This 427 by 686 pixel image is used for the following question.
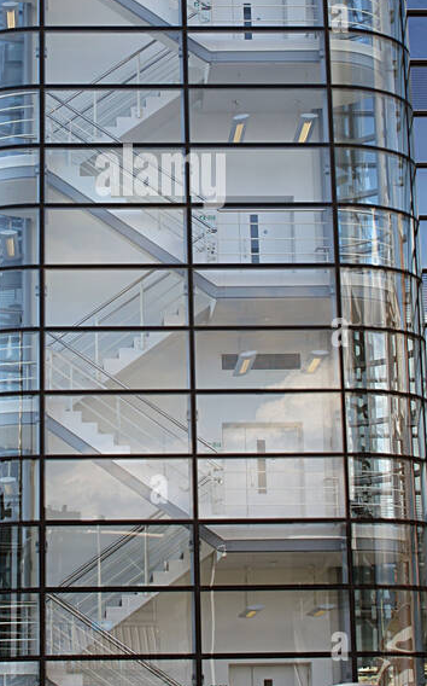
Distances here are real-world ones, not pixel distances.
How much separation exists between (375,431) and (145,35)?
7509 millimetres

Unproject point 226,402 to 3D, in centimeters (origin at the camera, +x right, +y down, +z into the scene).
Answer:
(19, 92, 2486)

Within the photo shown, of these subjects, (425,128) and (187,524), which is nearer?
(187,524)

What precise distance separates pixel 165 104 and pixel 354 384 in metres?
5.48

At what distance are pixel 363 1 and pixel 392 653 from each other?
1079 cm

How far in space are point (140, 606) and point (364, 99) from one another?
9.15 meters

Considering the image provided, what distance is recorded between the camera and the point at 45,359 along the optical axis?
24815mm

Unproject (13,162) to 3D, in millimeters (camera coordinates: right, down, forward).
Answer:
(-3253, -2938, 25733)

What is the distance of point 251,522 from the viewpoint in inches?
957

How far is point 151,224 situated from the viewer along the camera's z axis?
25.5 m

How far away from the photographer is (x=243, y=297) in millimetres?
25368

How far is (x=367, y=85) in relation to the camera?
1047 inches

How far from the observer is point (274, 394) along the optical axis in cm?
2502

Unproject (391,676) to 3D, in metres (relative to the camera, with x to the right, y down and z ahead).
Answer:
(2.63, 4.92, 24.08)

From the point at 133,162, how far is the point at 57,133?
133cm

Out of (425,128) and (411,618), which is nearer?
(411,618)

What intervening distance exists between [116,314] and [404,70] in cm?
693

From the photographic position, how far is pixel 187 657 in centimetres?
2361

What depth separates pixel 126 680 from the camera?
23.5 metres

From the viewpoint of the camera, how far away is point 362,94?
2652cm
